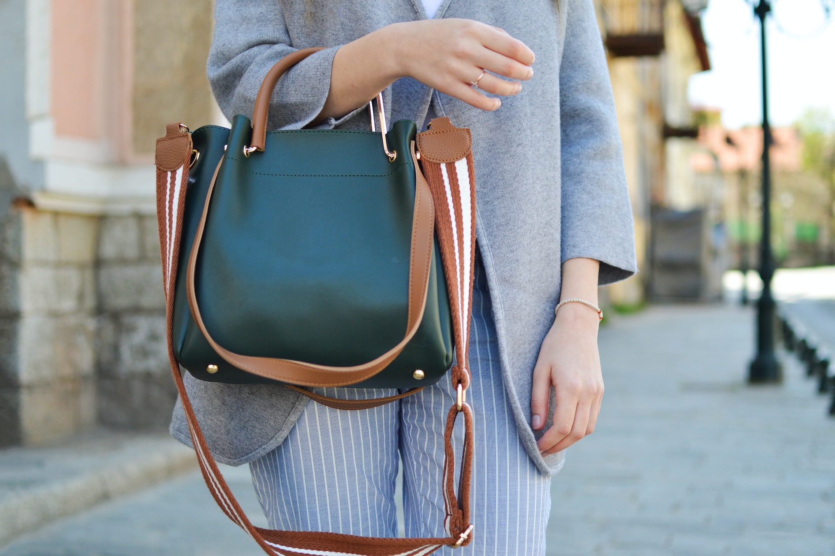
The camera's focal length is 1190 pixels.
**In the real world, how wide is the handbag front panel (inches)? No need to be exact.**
about 12 inches

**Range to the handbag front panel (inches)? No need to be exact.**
about 45 inches

